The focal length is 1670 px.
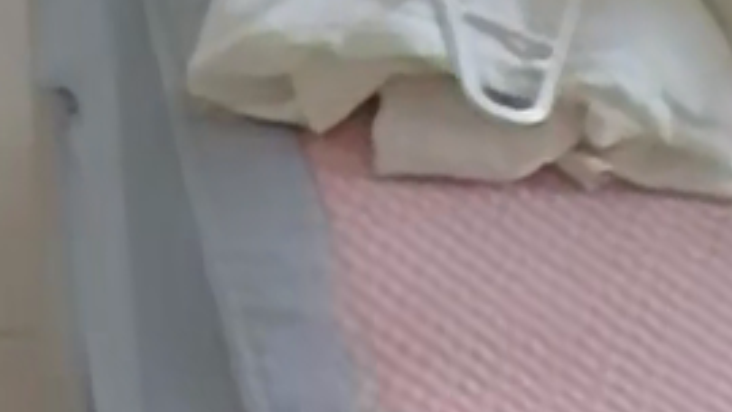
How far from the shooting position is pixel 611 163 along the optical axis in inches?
28.85

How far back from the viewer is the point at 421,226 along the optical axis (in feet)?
2.342

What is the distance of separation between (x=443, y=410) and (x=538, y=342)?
0.052 metres

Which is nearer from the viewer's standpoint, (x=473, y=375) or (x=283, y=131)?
(x=473, y=375)

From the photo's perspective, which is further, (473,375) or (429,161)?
(429,161)

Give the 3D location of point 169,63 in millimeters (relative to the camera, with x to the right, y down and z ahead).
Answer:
(-92, -67, 777)

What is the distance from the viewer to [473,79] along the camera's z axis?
2.359 feet

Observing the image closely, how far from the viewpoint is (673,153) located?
734mm

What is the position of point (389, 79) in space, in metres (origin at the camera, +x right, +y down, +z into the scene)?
(0.010, -0.055, 0.732)

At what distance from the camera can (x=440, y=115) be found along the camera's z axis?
2.389 feet

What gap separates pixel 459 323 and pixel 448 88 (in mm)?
113

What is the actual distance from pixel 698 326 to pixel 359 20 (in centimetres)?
19.7

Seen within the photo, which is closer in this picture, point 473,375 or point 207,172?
point 473,375

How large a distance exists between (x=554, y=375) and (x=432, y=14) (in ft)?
0.577

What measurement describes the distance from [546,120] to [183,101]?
0.550ft

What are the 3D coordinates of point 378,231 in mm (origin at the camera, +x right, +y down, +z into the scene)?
(5, 11, 709)

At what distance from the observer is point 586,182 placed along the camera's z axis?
732 mm

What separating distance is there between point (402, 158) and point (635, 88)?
104 mm

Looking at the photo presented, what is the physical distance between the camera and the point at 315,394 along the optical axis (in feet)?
2.107

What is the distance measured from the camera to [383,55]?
2.392 ft

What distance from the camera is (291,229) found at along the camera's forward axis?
0.703 meters
